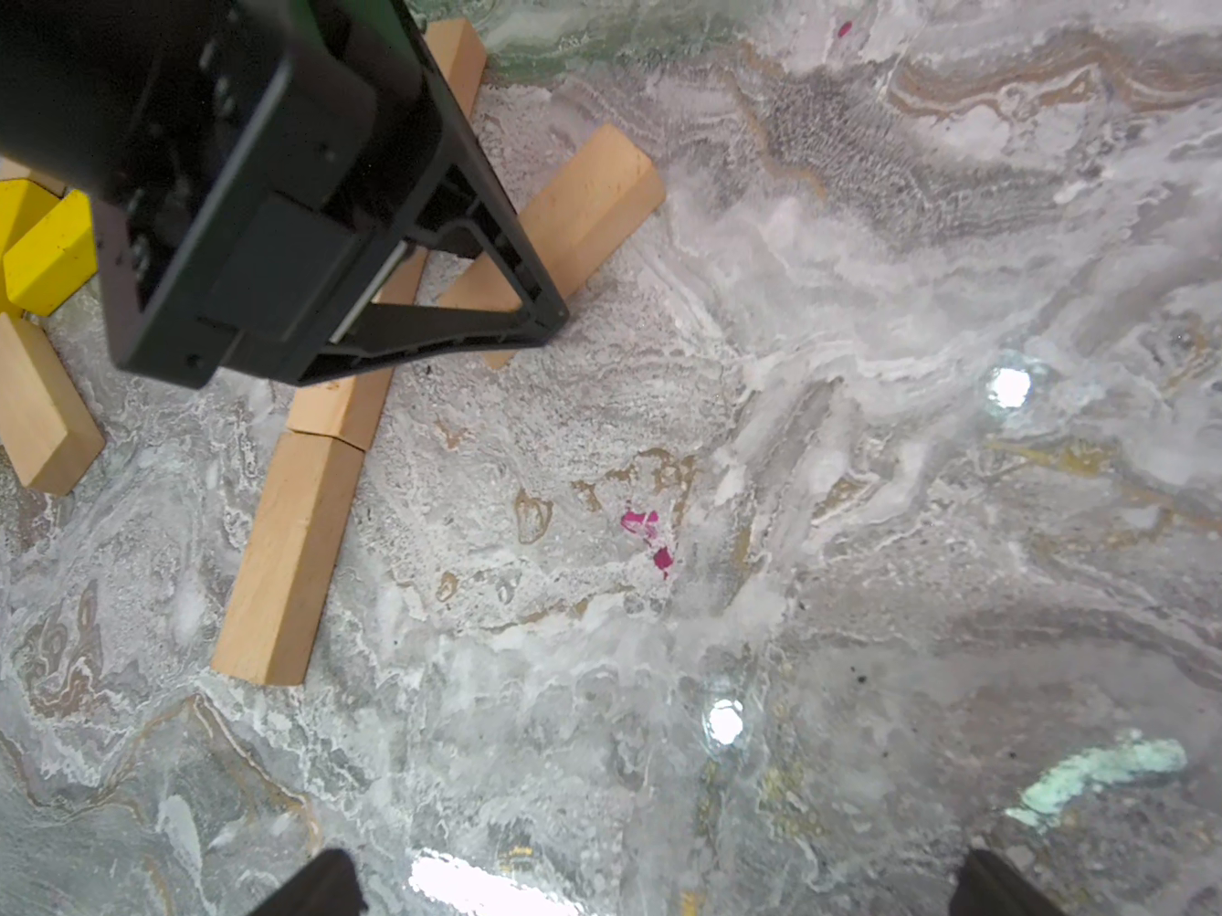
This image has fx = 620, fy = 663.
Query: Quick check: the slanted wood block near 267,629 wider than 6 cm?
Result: No
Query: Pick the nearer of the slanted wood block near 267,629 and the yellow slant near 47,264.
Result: slanted wood block
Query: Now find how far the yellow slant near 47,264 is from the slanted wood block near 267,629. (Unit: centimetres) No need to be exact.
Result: 22
